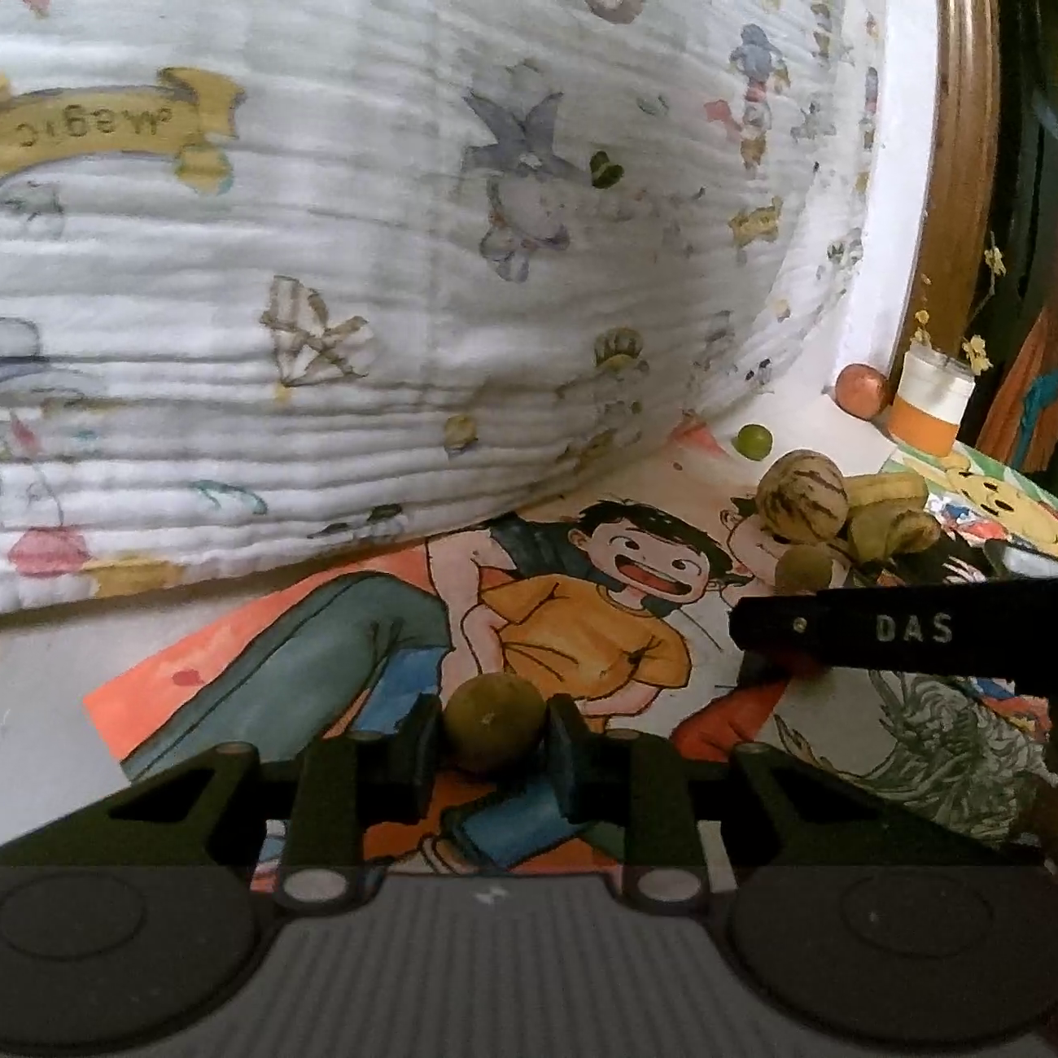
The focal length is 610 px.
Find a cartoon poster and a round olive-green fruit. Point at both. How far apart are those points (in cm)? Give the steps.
Cartoon poster: pixel (292, 652), depth ≈ 18.4 cm
Round olive-green fruit: pixel (493, 723), depth ≈ 13.9 cm
Offset across the image ≈ 6.5 cm
Depth offset = 18.4 - 13.9 = 4.5 cm
Total distance = sqrt(offset across the image^2 + depth offset^2) = sqrt(6.5^2 + 4.5^2) = 7.9 cm
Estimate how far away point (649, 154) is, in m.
0.19
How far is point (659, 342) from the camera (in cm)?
25.1
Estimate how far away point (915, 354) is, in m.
0.47
